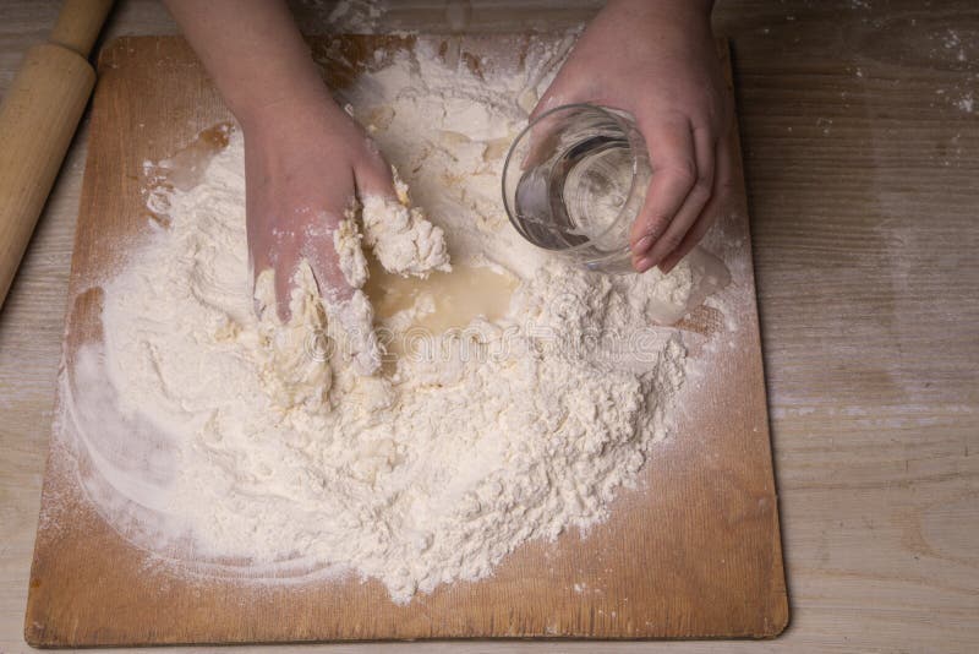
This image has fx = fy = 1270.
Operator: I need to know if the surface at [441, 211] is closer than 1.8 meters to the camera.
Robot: Yep.
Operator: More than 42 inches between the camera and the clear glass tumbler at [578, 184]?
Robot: Nope.
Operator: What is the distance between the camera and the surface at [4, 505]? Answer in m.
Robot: 0.733 meters.
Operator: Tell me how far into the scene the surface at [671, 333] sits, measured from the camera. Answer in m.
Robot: 0.734 meters.
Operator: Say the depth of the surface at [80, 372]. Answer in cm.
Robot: 73.4 centimeters.
